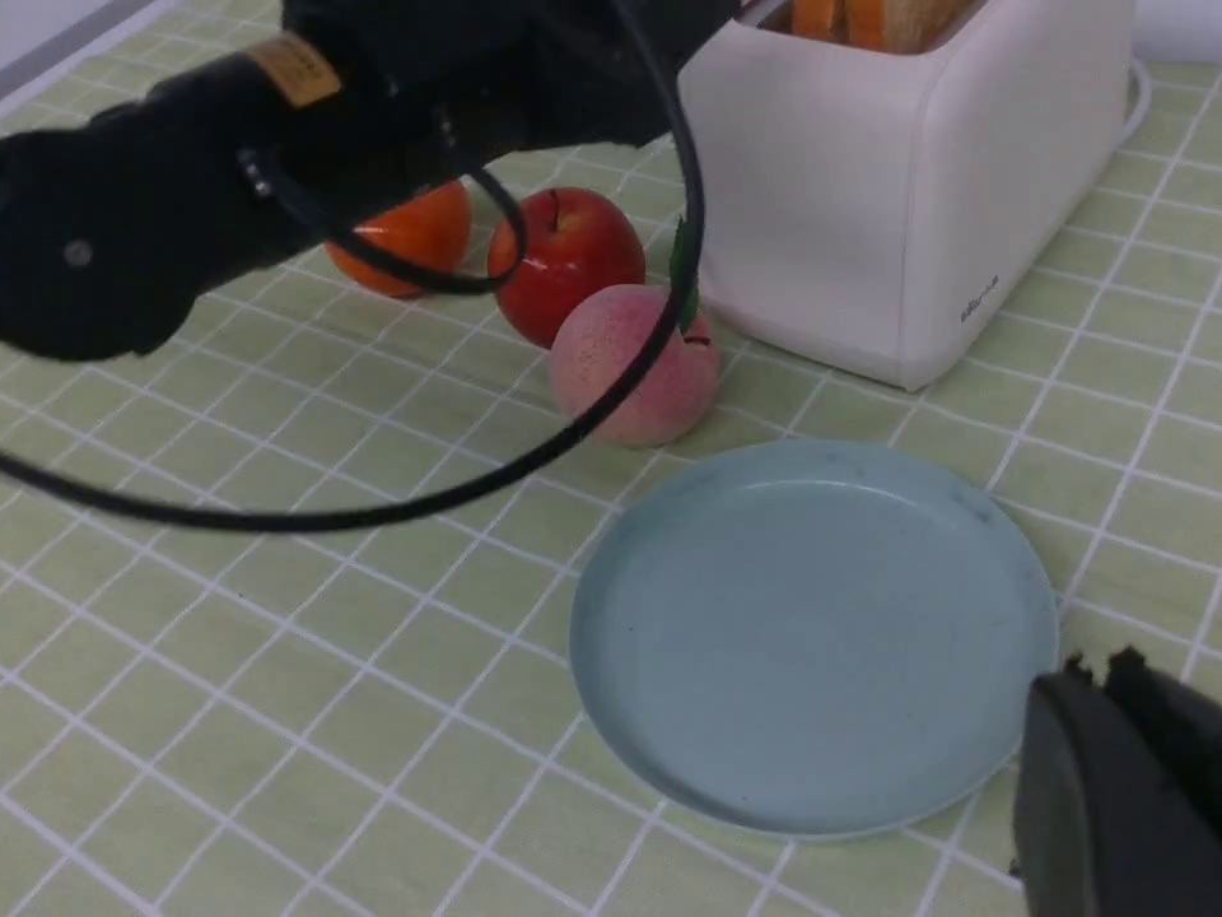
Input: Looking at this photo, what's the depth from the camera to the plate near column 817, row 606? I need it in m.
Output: The plate near column 817, row 606 sits about 0.468 m away.
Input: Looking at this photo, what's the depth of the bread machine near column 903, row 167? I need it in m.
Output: The bread machine near column 903, row 167 sits about 0.446 m away.
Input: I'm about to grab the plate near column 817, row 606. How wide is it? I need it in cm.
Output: 18.9 cm wide.
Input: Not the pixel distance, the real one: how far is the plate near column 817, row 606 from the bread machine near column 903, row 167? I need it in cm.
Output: Looks like 17.6 cm.
